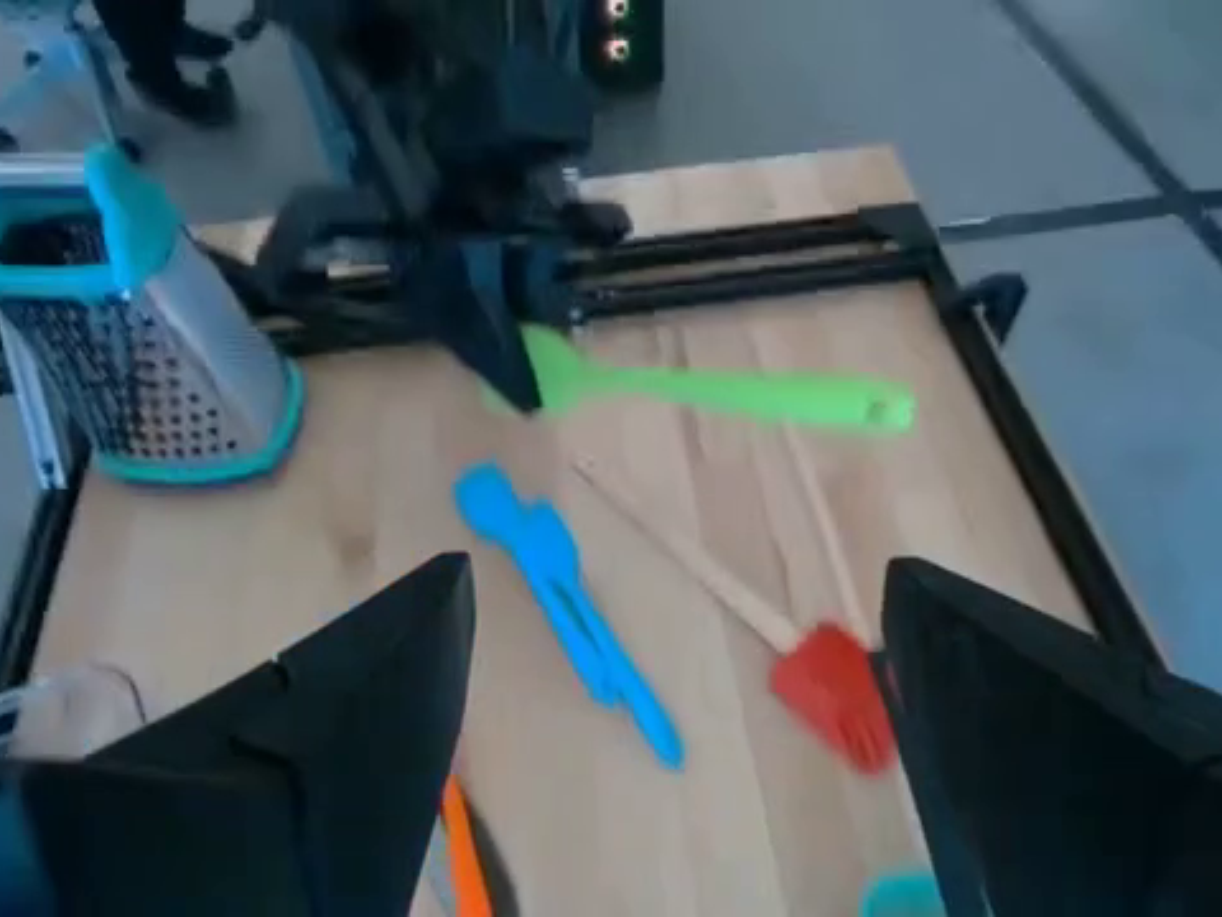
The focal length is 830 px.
| the grater z-depth | 22 inches |
| the orange spatula located at (826,686) z-depth | 21 inches |
| max dimension of the grater | 10 inches |
| Euclidean distance the orange spatula located at (826,686) to the grater located at (174,383) | 19 inches |
